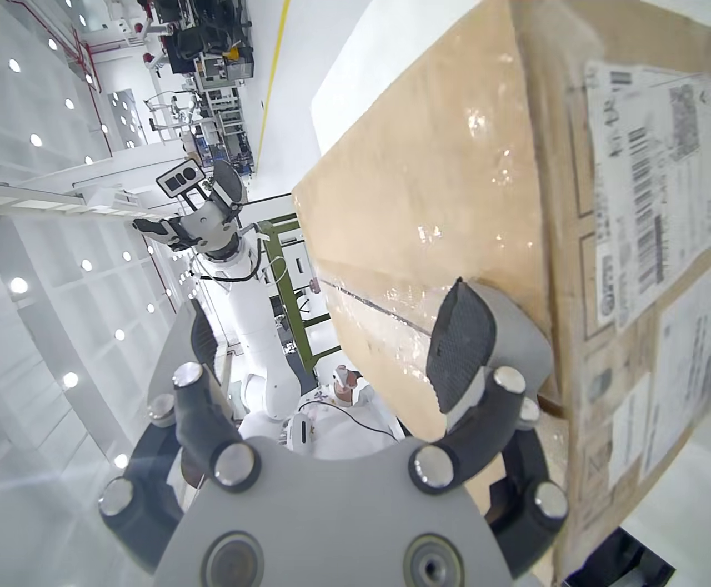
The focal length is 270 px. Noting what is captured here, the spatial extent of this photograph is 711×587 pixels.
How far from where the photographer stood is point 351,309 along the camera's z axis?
0.269 meters

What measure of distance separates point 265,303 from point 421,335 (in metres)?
0.435

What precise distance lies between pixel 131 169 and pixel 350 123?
6352mm

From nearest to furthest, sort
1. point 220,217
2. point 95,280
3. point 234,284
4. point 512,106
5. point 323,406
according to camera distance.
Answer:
point 512,106
point 220,217
point 234,284
point 323,406
point 95,280

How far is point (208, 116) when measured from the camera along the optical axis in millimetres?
5059

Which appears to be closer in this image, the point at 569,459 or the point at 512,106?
the point at 512,106

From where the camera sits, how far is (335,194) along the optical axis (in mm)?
198

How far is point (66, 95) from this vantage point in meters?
4.540

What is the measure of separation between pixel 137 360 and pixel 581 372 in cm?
691.0

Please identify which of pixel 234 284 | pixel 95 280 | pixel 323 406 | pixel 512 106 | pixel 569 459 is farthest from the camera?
pixel 95 280

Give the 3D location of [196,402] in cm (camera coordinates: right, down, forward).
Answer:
(-4.0, 3.3, 6.9)

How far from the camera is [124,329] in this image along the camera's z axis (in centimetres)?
513.2

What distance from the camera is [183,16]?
119.50 inches

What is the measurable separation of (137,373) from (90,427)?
131.6 cm

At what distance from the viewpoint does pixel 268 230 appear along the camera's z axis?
1.015m

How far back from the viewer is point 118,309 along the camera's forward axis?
5.117 m

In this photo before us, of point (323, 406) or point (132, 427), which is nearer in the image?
point (323, 406)

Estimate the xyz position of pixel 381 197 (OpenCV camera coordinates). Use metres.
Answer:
(0.018, -0.043, 0.137)

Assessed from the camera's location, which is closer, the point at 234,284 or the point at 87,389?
the point at 234,284

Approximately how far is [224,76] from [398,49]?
473.2 centimetres

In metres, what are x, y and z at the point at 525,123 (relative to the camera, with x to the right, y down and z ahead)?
(0.043, -0.038, 0.061)

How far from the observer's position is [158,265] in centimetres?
647.6

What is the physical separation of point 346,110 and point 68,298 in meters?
5.853
